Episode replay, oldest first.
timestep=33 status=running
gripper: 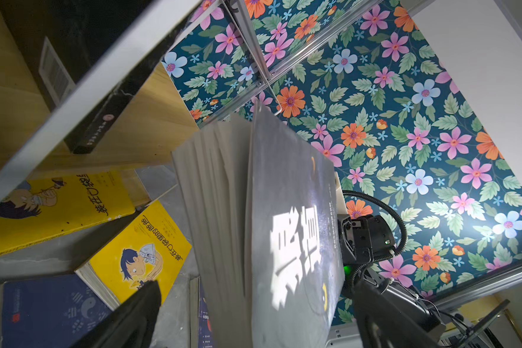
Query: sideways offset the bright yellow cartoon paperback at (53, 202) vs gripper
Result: Left by 0.261 m
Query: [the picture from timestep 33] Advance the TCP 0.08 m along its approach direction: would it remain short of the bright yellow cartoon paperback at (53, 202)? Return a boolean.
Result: True
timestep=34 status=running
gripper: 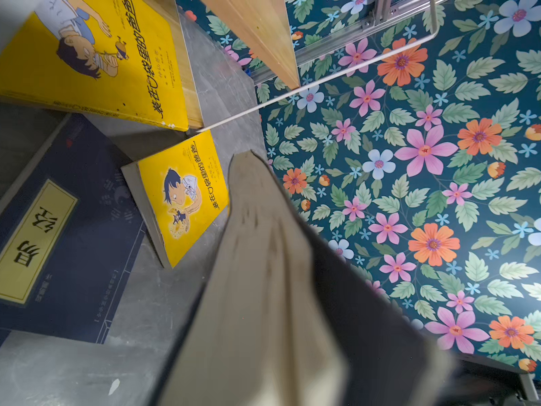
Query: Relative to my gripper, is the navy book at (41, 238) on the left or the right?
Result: Left
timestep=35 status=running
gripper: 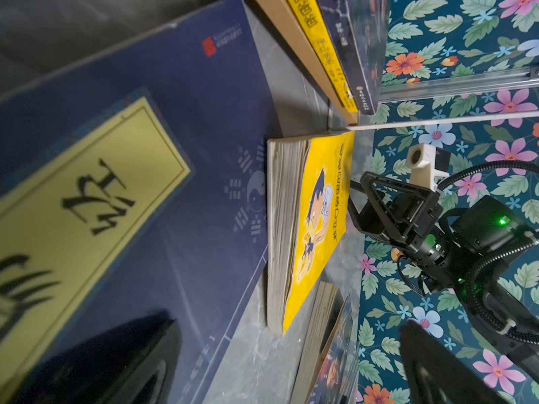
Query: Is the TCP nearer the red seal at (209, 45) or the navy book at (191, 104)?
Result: The navy book
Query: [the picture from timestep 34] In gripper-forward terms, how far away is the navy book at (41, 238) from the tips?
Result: 0.097 m
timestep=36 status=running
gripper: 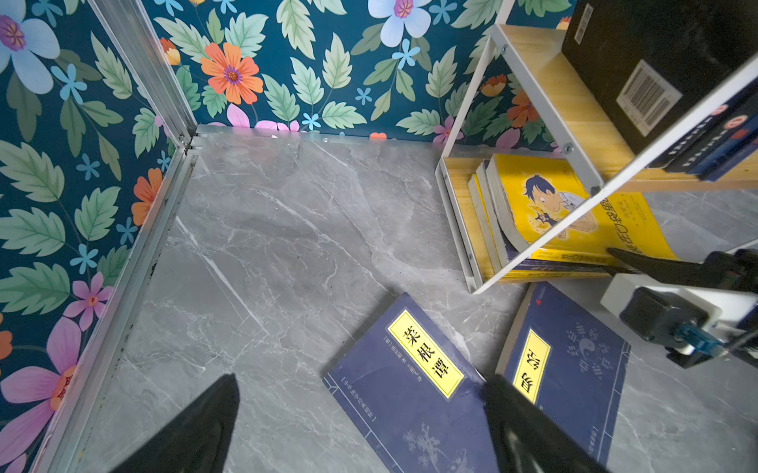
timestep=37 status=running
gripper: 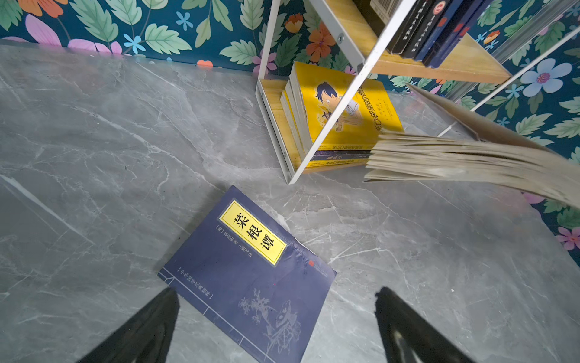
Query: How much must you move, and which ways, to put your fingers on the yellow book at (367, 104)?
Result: Right by 0.171 m, then up by 0.043 m, then forward by 0.334 m
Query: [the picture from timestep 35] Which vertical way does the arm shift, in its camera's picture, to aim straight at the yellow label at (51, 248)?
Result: Up
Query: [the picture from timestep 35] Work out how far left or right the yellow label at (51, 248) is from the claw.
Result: Left by 0.055 m
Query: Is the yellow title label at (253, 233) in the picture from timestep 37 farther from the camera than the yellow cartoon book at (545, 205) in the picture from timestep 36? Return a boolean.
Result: False
